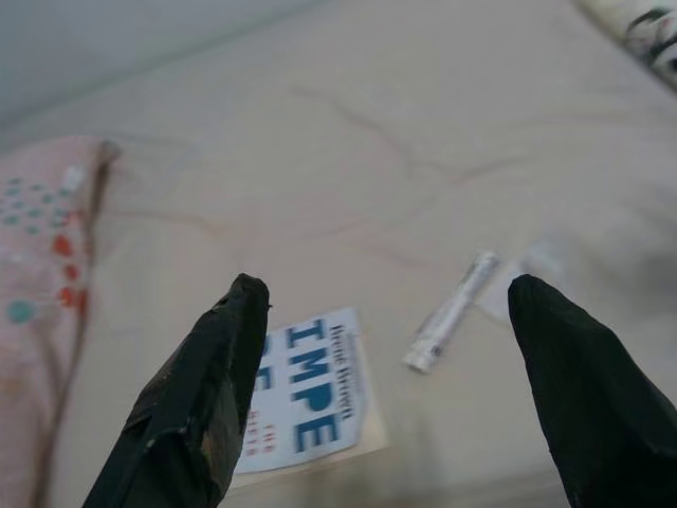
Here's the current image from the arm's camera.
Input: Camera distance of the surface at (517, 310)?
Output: 4.0 inches
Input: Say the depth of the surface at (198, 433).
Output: 2.5 inches
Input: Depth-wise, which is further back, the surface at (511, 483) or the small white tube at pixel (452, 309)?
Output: The small white tube at pixel (452, 309)
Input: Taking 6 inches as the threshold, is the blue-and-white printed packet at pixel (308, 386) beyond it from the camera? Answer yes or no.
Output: Yes
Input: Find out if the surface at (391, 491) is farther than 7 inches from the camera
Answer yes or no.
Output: Yes
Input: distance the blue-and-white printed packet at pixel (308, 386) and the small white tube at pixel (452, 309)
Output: 5.9 inches
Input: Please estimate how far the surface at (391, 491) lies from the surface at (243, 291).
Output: 12.5 inches
